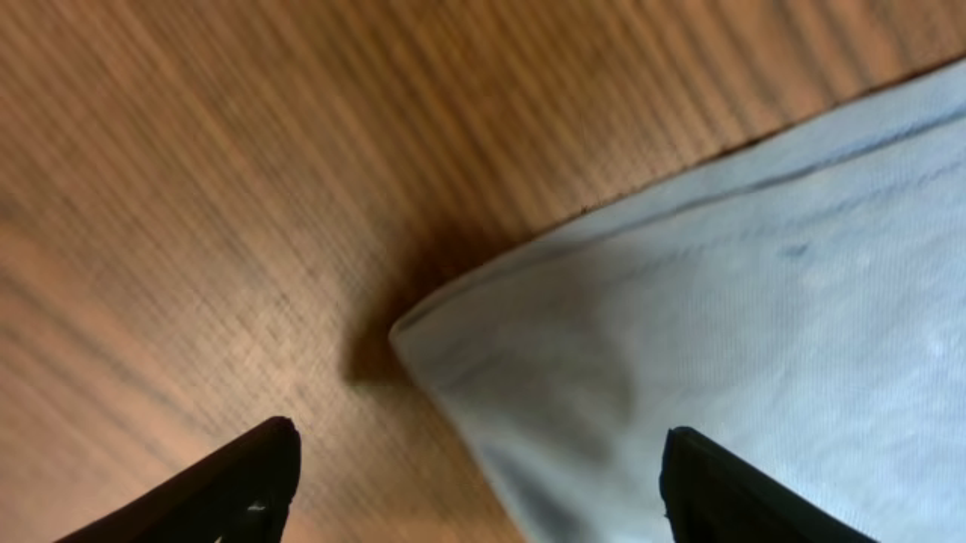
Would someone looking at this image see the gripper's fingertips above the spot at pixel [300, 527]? Yes.
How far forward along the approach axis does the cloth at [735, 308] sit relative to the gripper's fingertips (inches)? 0.8 inches.
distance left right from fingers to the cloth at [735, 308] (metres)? Right 0.055 metres.
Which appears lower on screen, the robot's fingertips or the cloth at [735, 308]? The robot's fingertips.
